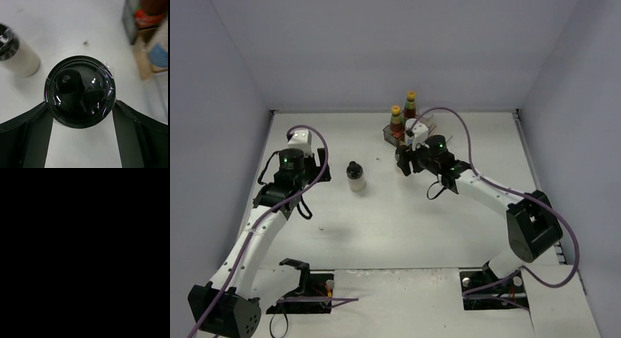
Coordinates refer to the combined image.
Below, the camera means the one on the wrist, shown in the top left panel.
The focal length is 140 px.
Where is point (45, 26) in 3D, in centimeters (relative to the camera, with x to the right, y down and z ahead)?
(-9.3, -13.8, 33.3)

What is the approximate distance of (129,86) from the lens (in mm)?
286

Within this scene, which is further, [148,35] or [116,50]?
[116,50]

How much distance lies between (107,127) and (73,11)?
0.906ft

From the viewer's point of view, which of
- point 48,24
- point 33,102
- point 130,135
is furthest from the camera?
point 48,24

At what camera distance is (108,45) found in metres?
0.309

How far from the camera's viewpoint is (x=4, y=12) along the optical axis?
13.83 inches

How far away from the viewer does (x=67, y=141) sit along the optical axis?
0.270 m

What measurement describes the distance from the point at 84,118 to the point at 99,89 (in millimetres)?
26

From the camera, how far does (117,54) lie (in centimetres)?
30.3

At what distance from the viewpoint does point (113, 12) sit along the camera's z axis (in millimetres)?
327

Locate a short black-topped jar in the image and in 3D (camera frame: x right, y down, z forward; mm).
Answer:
[79,91], at (-3, 5, 103)

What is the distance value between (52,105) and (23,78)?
219 mm

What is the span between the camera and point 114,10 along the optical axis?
0.329m

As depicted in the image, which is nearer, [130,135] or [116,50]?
[130,135]

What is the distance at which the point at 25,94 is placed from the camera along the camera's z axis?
0.298 metres

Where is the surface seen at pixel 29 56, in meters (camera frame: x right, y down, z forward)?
(-0.102, -0.052, 0.261)

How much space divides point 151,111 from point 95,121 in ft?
0.665
